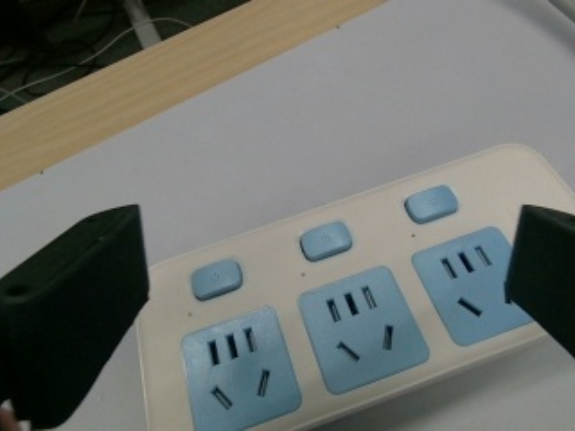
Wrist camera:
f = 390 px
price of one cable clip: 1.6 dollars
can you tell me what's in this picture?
a cream power strip with blue sockets and switches sits on a pale surface, with two dark gripper fingers reaching in from the sides.
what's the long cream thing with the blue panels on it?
it's a power strip.
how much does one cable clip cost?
1.6 dollars
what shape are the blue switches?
they're rectangles with rounded corners.
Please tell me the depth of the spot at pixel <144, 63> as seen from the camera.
29 cm.
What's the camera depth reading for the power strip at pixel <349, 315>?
13 cm.
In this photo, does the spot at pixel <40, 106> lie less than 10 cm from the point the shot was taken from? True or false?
False.
